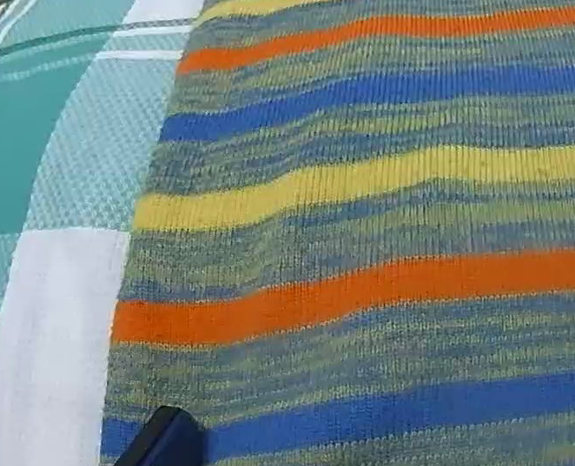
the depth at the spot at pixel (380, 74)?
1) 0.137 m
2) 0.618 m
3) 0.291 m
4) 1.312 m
1) 0.137 m

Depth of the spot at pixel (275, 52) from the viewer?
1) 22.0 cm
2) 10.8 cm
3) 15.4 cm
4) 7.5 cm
3) 15.4 cm

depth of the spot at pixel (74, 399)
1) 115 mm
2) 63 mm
1) 115 mm

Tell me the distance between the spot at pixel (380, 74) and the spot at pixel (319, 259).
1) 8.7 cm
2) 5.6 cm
2) 5.6 cm

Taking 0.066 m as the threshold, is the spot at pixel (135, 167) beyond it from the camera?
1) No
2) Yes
2) Yes

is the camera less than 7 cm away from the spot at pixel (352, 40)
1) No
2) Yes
1) No

